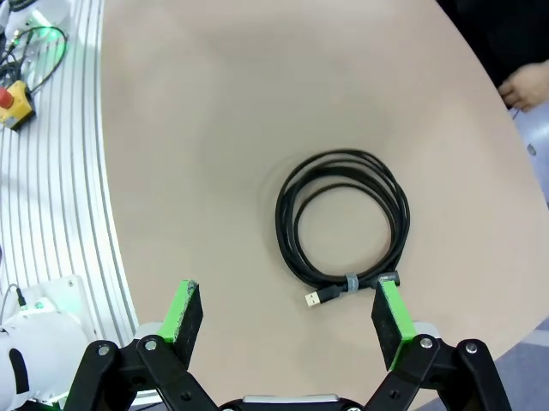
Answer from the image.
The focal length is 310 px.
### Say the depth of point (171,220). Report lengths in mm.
330

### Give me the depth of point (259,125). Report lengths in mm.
358

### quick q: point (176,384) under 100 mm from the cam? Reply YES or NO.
YES

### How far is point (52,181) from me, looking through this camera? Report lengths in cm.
47.9

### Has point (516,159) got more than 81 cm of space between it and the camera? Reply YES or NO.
NO

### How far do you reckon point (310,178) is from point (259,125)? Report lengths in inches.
3.5

